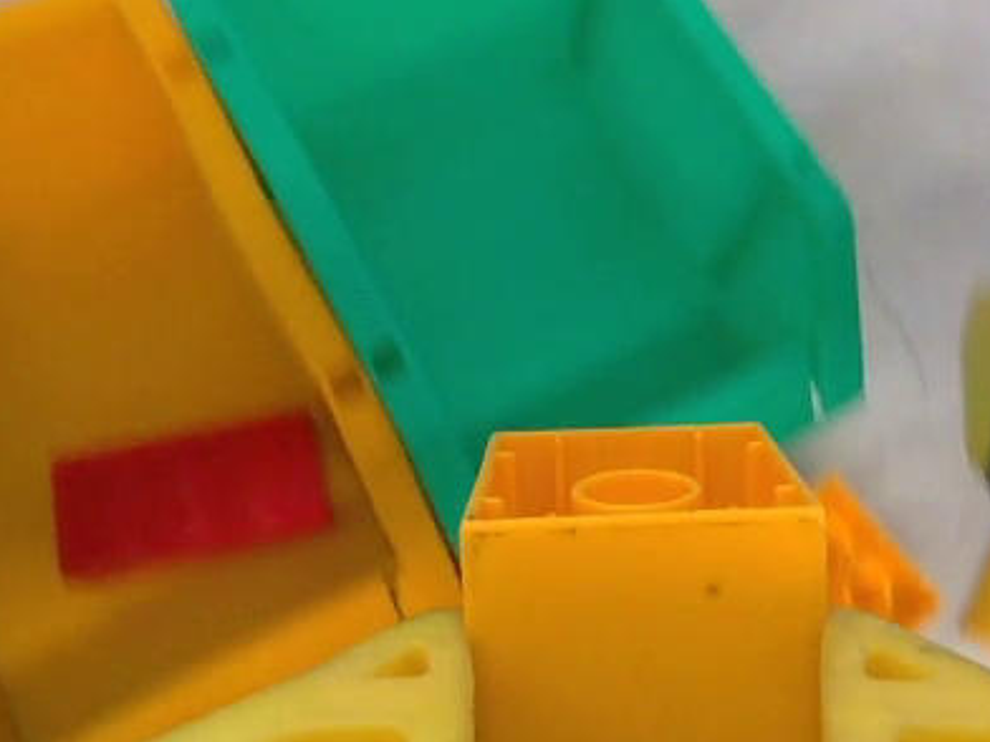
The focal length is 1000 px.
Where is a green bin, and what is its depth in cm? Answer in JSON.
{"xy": [721, 49], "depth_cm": 25.7}
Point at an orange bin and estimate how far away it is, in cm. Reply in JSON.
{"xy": [1, 200], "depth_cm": 27.5}
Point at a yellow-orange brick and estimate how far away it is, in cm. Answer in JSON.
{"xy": [645, 617], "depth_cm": 8.4}
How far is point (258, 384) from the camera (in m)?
0.281
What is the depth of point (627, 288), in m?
0.312
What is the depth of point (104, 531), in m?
0.247
